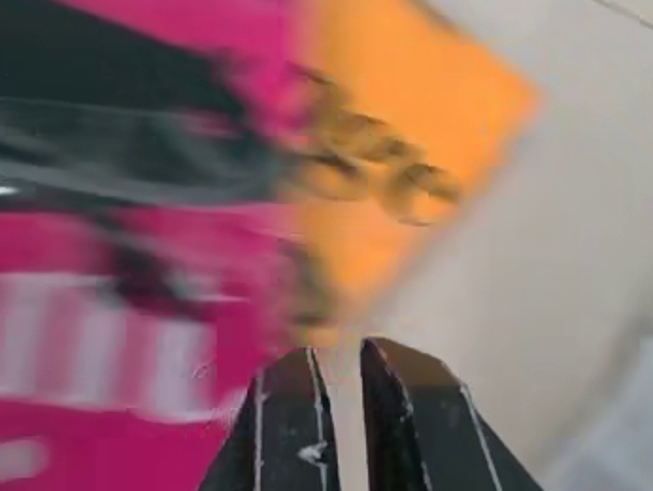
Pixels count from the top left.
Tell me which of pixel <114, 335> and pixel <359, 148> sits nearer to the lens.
pixel <114, 335>
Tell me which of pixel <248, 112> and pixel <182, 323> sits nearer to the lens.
pixel <182, 323>
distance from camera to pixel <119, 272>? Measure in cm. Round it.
13
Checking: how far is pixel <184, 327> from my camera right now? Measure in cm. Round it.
13
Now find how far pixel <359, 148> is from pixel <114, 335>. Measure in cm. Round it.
9
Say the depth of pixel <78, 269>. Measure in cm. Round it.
13
